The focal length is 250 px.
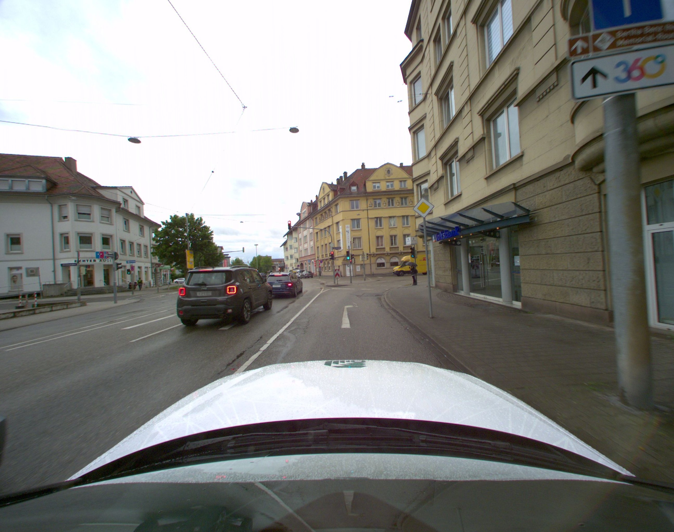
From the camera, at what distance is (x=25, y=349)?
18.1 feet

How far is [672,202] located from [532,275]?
2852 millimetres

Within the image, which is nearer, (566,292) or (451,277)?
(566,292)

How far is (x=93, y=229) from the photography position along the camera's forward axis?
1148 inches

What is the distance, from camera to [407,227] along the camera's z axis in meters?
42.5

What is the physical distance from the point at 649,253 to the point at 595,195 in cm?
139

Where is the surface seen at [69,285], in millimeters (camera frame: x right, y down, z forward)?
(-29909, 2295, 27723)

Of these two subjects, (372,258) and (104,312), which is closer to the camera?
(104,312)

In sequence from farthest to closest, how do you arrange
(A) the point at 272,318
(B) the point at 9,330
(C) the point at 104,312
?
(C) the point at 104,312, (B) the point at 9,330, (A) the point at 272,318

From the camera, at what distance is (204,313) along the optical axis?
21.7ft

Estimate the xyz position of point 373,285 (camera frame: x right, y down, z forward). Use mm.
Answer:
(2591, 1663, 20625)

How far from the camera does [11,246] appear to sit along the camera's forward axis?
89.4 feet

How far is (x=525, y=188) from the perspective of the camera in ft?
22.9

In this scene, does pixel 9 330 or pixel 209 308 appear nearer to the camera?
pixel 209 308

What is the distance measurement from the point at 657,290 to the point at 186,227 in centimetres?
4179

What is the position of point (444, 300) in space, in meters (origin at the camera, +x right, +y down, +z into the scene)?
(3.99, 1.39, 9.82)

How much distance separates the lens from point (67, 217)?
28.0m

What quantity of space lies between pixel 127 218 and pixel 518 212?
46.8 metres

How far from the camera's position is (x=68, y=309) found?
14.6m

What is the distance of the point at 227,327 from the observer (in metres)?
6.72

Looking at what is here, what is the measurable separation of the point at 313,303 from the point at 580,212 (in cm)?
877

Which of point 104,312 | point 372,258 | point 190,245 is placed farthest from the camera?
point 372,258

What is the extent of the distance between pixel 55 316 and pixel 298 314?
13128mm
